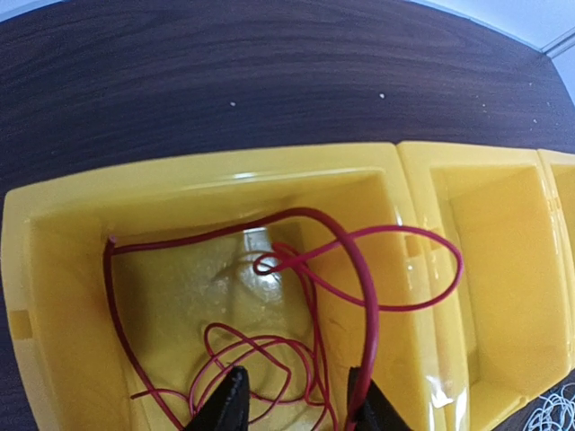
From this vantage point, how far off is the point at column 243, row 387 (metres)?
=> I'd estimate 0.084 metres.
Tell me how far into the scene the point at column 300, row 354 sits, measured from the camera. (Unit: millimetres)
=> 145 millimetres or so.
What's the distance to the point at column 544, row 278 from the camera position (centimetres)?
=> Close to 13.5 centimetres.
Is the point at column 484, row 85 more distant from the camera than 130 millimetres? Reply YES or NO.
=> YES.
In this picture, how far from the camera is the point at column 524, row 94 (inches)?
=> 12.3 inches, roughly.
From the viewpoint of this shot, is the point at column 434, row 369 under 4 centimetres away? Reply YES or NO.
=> NO.
